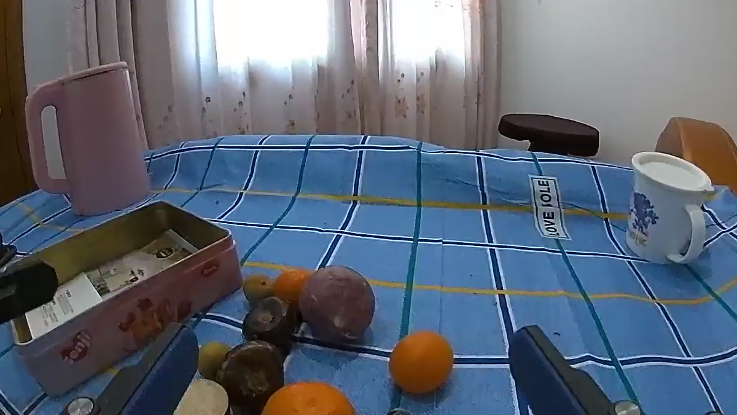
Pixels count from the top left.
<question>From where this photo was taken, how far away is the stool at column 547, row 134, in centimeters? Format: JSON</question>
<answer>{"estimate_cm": 178.9}</answer>
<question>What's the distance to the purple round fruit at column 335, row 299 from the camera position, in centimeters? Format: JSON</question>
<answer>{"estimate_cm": 22.9}</answer>
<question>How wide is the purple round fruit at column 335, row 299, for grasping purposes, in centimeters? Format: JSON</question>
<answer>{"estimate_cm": 4.8}</answer>
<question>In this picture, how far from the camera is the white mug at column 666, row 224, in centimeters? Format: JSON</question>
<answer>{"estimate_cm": 27.9}</answer>
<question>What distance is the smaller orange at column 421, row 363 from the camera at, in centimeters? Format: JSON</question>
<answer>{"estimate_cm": 19.6}</answer>
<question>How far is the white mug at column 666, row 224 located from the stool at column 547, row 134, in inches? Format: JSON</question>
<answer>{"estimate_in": 68.4}</answer>
